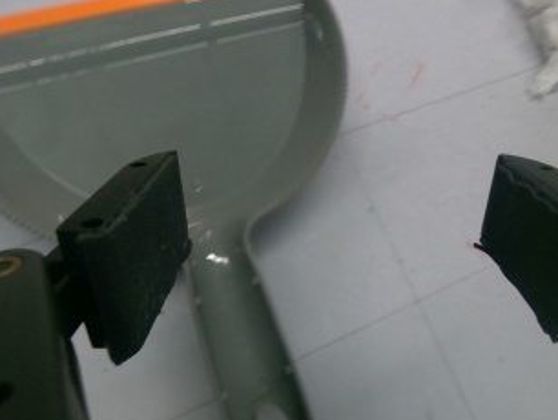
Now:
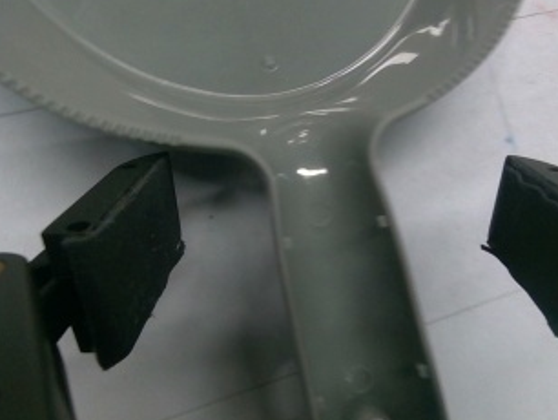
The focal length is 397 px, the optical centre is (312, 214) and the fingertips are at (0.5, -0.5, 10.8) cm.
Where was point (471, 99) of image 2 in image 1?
[340, 185]
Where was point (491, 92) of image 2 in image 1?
[354, 178]
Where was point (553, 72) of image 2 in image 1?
[399, 157]
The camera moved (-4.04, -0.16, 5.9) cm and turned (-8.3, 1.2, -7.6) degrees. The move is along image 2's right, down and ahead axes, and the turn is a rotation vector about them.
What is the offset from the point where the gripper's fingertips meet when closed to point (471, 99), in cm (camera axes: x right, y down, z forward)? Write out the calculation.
In image 1: (340, 185)
Lens distortion: small
Corrected for the turn = (340, 185) rotated by (8.3, -1.2, 7.6) degrees = (340, 130)
Shift in x = 340 − 471 = -131 px
Pixels from centre = 340 − 312 = 28 px
Depth = (focal length × move right − pixels from centre × move ahead) / shift = (397 × (-4.04) − 28 × 5.9) / (-131) = (-1603.88 − 165.2) / (-131) = -1769.08 / (-131) = 13.5 cm
Right of the camera = (x − centre x) × depth / focal length = (471 − 312) × 13.5 / 397 = 5.4 cm
Down from the camera = (y − centre y) × depth / focal length = (99 − 214) × 13.5 / 397 = -3.9 cm
From the fingertips = (right, down, depth) − fingertips = (5.4, -3.9, 13.5) − (0.5, -0.5, 10.8) = (4.9, -3.4, 2.7) cm
Between the fingers? no
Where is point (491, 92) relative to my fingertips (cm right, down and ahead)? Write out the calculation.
In image 1: (354, 178)
Lens distortion: small
Corrected for the turn = (354, 178) rotated by (8.3, -1.2, 7.6) degrees = (355, 125)
Shift in x = 355 − 491 = -136 px
Pixels from centre = 355 − 312 = 43 px
Depth = (focal length × move right − pixels from centre × move ahead) / shift = (397 × (-4.04) − 43 × 5.9) / (-136) = (-1603.88 − 253.7) / (-136) = -1857.58 / (-136) = 13.7 cm
Right of the camera = (x − centre x) × depth / focal length = (491 − 312) × 13.7 / 397 = 6.2 cm
Down from the camera = (y − centre y) × depth / focal length = (92 − 214) × 13.7 / 397 = -4.2 cm
From the fingertips = (right, down, depth) − fingertips = (6.2, -4.2, 13.7) − (0.5, -0.5, 10.8) = (5.7, -3.7, 2.9) cm
Between the fingers? no
